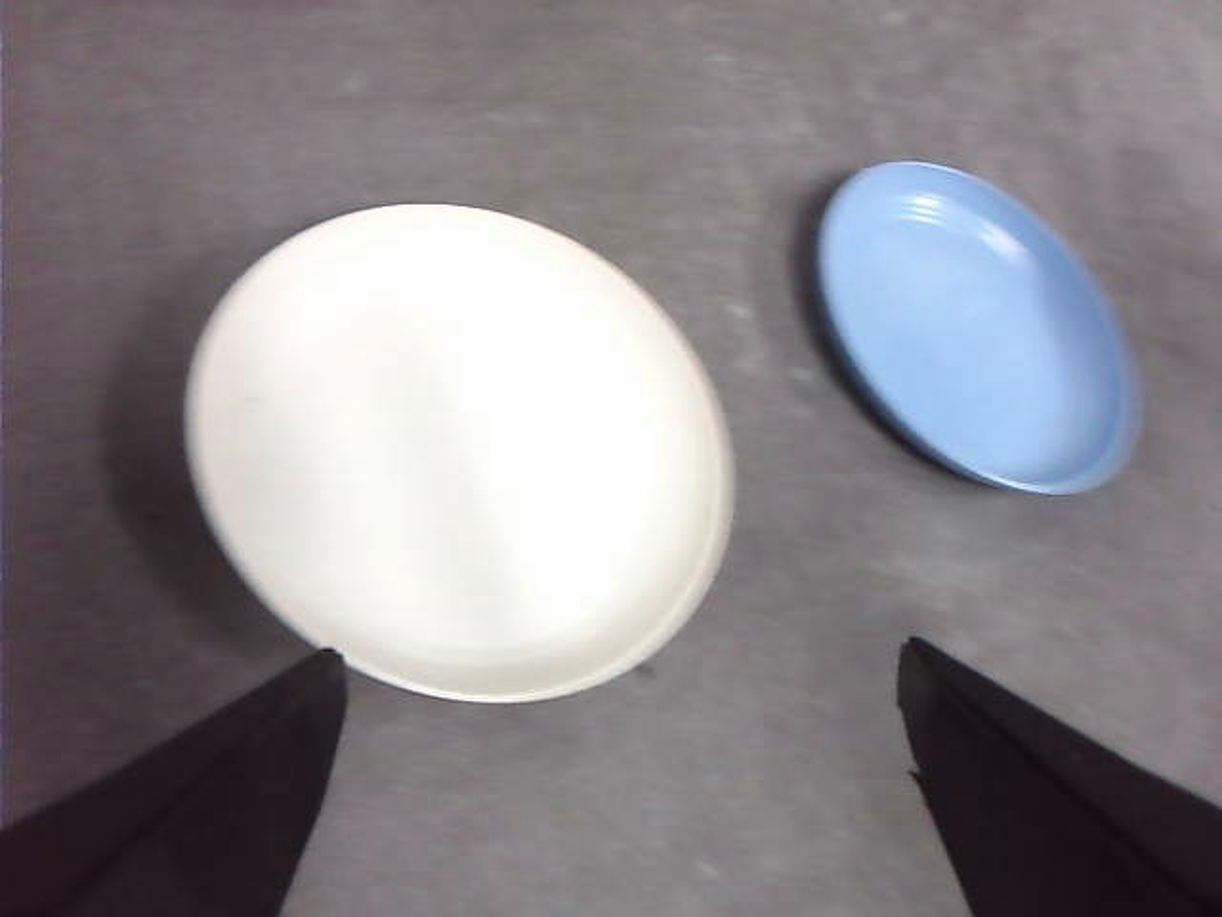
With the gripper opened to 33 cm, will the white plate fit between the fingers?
yes
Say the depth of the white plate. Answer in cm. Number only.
34.9
